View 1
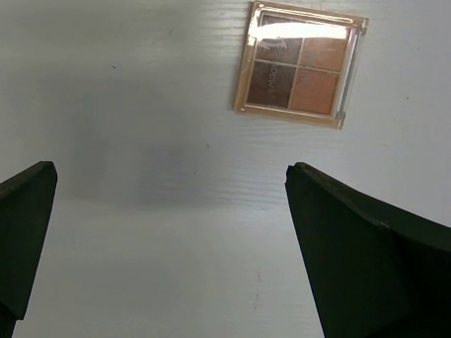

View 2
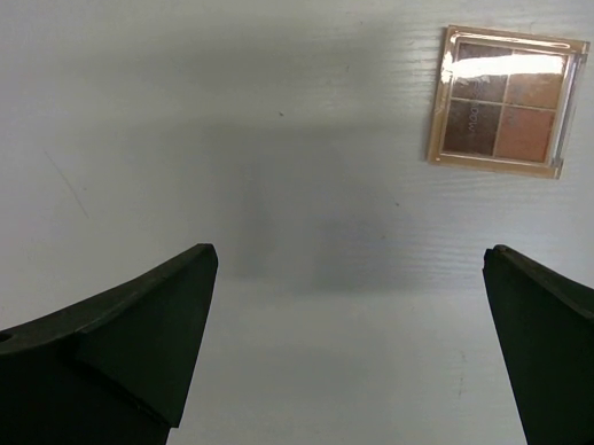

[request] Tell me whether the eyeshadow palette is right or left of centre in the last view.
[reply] Right
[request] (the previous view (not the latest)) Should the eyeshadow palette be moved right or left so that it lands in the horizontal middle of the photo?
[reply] Left
